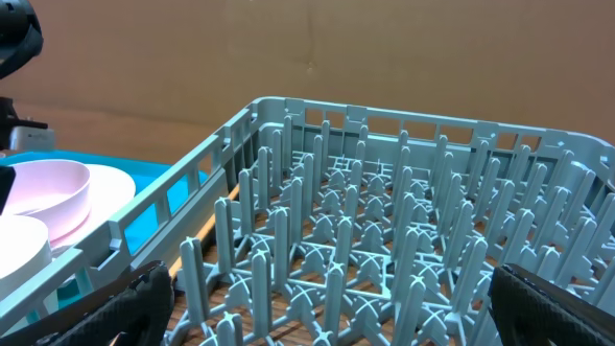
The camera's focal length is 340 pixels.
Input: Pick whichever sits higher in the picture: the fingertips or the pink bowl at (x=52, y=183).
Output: the pink bowl at (x=52, y=183)
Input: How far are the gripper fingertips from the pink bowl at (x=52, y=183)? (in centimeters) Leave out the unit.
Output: 42.5
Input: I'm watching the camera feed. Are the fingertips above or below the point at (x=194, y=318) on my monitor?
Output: above
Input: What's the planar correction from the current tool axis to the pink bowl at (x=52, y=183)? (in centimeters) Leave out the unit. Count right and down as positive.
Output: -31.7, 11.4
